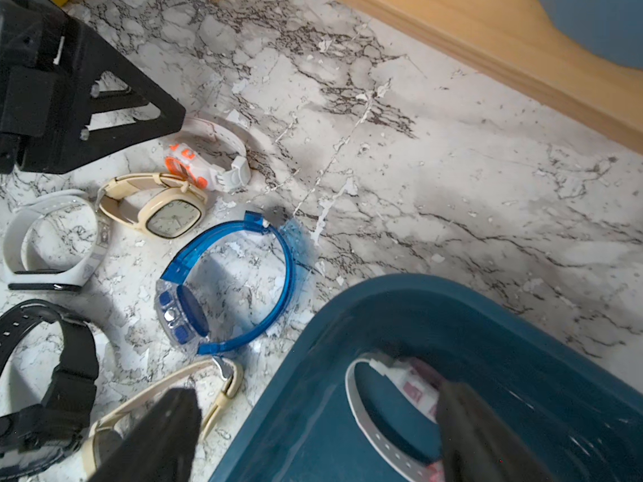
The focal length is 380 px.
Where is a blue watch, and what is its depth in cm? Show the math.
Location: (180, 313)
Edge pixels: (164, 328), (288, 246)
Apparent size = √((288 - 164)² + (328 - 246)²) = 149 px
Actual size ≈ 8.0 cm
Distance = focal length · actual size / apparent size = 380 · 8.0 / 149 = 20.4 cm
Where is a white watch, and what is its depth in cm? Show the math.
Location: (29, 275)
Edge pixels: (55, 289), (57, 192)
Apparent size = √((57 - 55)² + (289 - 192)²) = 97 px
Actual size ≈ 6.1 cm
Distance = focal length · actual size / apparent size = 380 · 6.1 / 97 = 23.9 cm
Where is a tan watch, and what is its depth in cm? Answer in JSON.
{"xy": [173, 212], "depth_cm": 22.5}
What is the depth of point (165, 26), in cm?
30.4
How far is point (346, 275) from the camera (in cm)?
21.8
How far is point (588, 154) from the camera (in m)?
0.216
